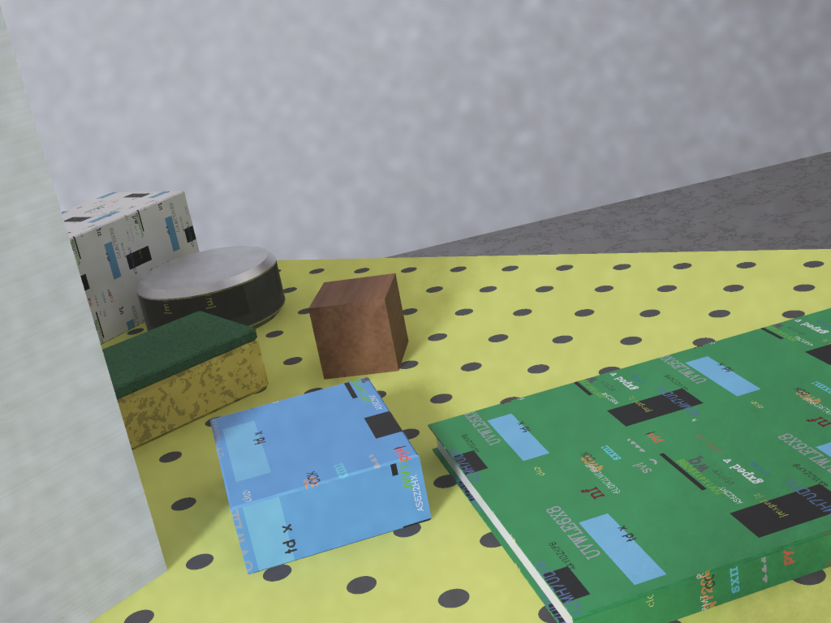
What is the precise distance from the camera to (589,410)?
437 millimetres

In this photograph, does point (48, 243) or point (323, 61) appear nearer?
point (48, 243)

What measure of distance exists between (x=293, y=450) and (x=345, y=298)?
140 mm

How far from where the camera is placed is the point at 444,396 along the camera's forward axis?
1.655 ft

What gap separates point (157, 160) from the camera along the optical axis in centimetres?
346.7

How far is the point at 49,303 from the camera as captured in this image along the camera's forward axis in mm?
355

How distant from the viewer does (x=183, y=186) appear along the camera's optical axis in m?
3.51

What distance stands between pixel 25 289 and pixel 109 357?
0.19 metres

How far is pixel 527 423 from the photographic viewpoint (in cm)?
43.6

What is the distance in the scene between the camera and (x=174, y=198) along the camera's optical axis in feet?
2.31

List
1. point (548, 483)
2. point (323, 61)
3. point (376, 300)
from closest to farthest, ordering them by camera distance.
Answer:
point (548, 483), point (376, 300), point (323, 61)

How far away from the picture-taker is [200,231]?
3.57 meters

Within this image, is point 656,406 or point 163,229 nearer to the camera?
point 656,406

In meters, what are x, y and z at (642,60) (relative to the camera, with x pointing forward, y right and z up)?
(3.738, 0.780, 0.864)

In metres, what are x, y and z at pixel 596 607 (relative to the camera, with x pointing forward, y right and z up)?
(0.317, 0.053, -0.086)

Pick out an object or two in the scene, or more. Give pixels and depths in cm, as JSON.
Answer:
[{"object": "box", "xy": [317, 474], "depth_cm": 39.3}, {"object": "sponge", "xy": [182, 373], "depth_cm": 51.9}]

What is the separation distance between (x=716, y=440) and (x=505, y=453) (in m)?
0.08

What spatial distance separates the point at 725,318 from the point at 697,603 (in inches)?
9.17
